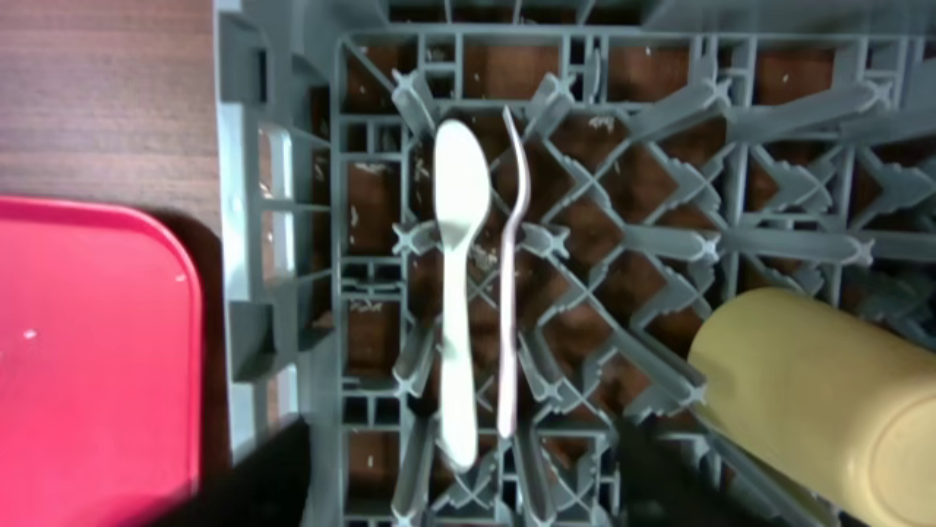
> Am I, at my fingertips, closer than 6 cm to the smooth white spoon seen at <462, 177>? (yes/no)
No.
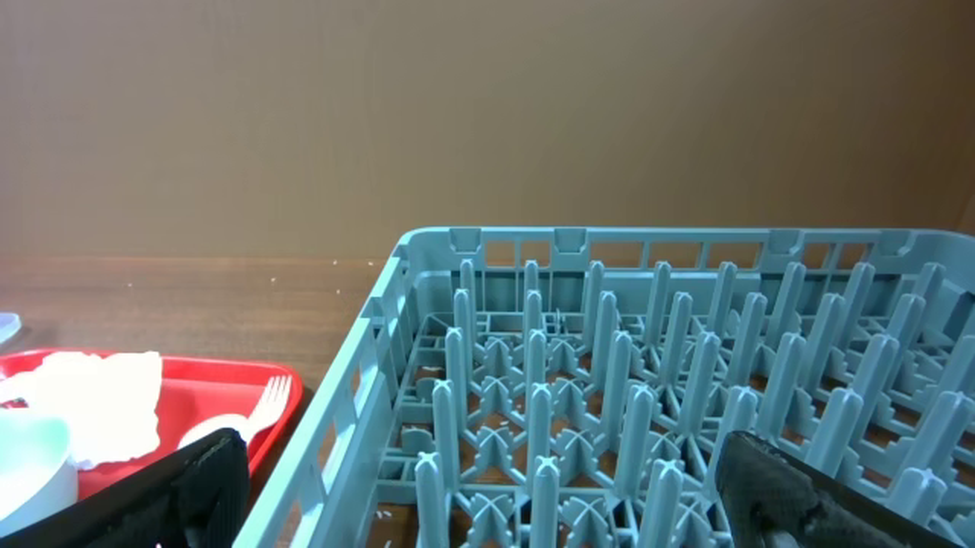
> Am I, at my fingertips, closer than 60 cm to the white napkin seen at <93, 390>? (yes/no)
Yes.
